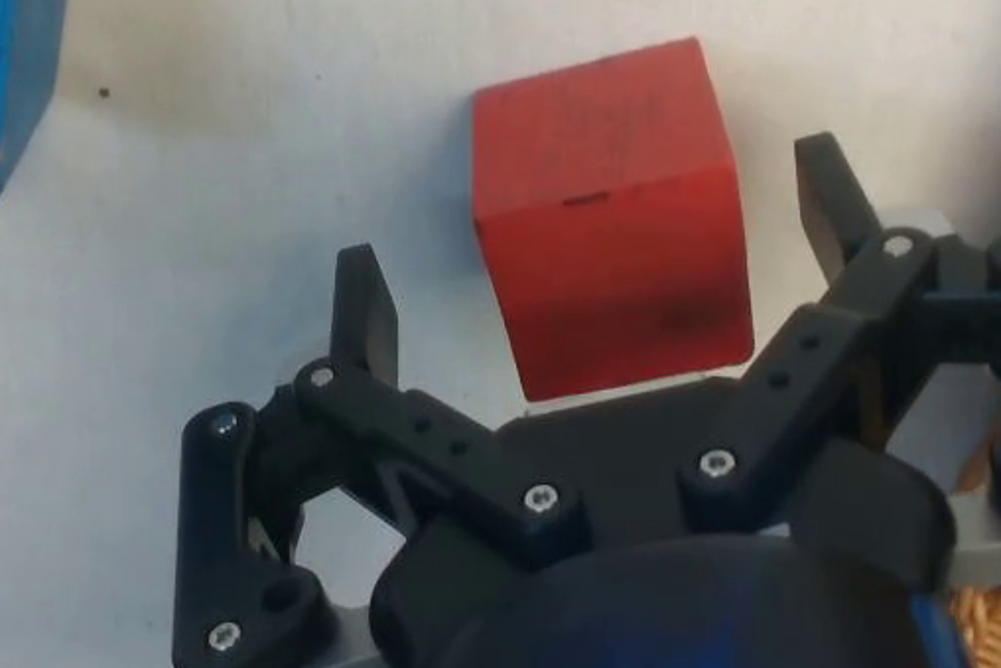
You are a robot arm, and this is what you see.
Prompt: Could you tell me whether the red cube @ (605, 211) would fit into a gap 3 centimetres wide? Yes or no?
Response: no

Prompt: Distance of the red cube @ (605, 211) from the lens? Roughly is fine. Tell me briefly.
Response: Close to 22 centimetres.

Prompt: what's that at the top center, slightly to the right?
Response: it's a red block with some dark scuff marks on it.

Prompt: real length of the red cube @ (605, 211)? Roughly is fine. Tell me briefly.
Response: I'd say 7 centimetres.

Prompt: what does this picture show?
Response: a black robot gripper with its fingers open around a red block on a whitish surface, with a bit of something blue at the top left edge.

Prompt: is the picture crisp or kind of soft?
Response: it's kind of soft, with fine details looking a bit smeared.

